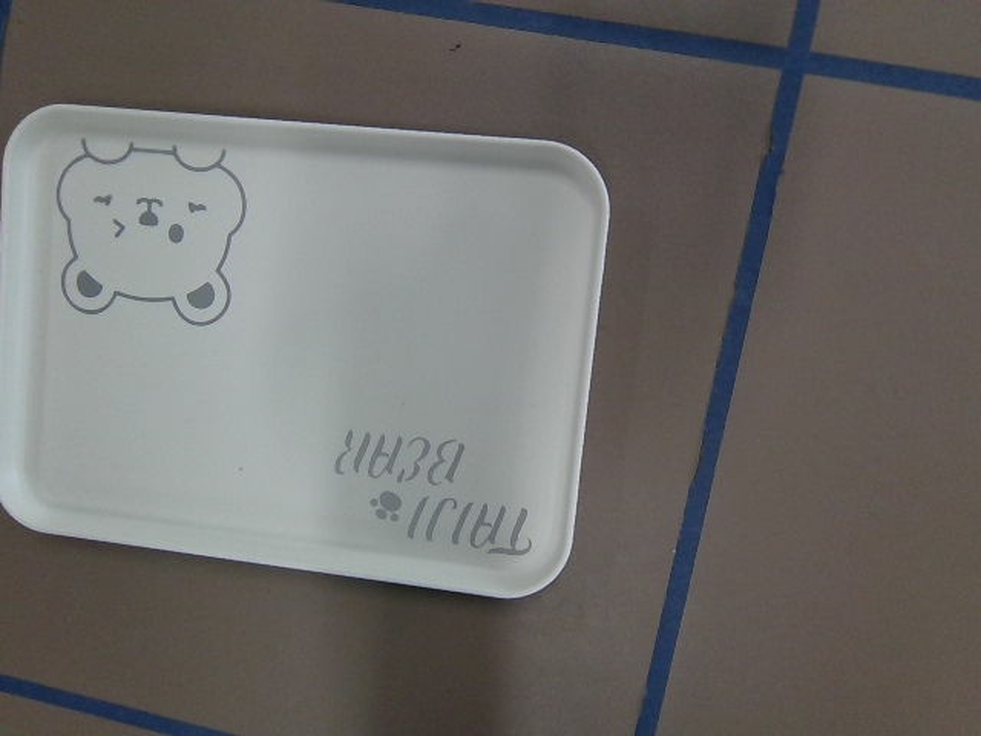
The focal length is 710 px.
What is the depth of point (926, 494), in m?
0.34
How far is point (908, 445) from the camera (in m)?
0.34
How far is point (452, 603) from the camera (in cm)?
36.5
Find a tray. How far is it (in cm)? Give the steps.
Position in the image: (298, 344)
Opposite edges: (264, 562), (312, 125)
Apparent span = √((312 − 264)² + (562 − 125)²) = 440 px
Actual span ≈ 22.4 cm
Distance from the camera = focal length × actual span ÷ apparent span = 710 × 22.4 ÷ 440 = 36.1 cm
